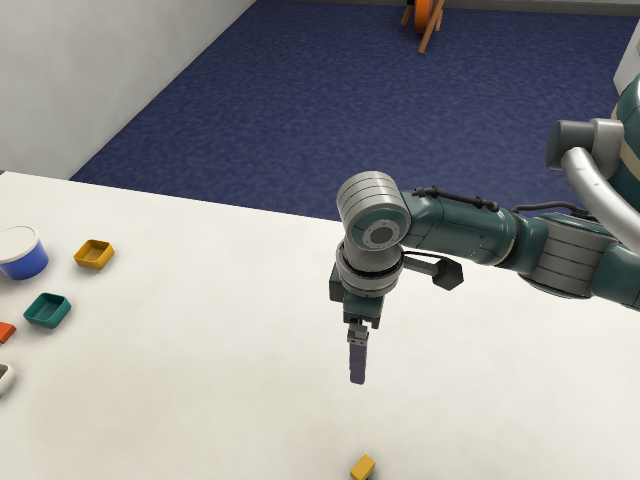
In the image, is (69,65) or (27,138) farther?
(69,65)

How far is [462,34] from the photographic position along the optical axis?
3.960 metres

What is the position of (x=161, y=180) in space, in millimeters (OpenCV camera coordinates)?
(-939, -353, 2649)

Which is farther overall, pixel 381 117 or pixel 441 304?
pixel 381 117

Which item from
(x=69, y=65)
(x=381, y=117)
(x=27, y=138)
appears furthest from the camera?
(x=381, y=117)

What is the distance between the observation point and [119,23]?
114.13 inches

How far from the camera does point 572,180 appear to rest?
28.2 centimetres

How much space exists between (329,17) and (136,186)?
2.823m

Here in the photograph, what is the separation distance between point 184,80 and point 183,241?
2959 millimetres

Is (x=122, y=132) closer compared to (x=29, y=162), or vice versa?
(x=29, y=162)

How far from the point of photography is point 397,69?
3.535 m

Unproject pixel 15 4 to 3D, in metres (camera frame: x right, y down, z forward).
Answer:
(-1.494, -1.156, 2.194)

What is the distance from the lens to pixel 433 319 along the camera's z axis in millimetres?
828

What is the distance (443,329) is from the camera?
0.812 meters

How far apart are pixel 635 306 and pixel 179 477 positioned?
0.623 m

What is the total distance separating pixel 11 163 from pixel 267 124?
1.488 metres

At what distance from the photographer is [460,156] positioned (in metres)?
2.691

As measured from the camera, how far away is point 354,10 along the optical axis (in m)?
4.490

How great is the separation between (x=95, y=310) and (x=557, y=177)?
246.4 centimetres

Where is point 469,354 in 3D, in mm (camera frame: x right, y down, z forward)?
(259, 199, 775)

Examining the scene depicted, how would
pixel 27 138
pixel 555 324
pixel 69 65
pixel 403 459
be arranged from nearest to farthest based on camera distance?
1. pixel 403 459
2. pixel 555 324
3. pixel 27 138
4. pixel 69 65

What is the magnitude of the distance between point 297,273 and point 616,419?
59.1cm

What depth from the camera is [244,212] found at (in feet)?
3.478
